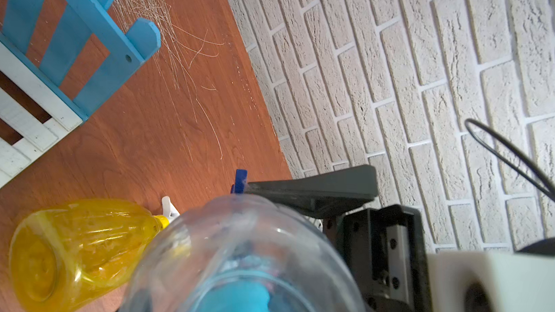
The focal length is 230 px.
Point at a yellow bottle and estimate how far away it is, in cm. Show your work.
Position in the image: (80, 242)
Opposite edges: (63, 205), (110, 290)
Size in the image = sqrt((110 - 63)^2 + (290 - 205)^2) = 97 px
True size: about 7.8 cm
Distance from the camera = focal length * true size / size in the image = 230 * 7.8 / 97 = 18.5 cm
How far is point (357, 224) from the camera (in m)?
0.17
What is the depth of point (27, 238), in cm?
17.7
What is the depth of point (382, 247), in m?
0.15
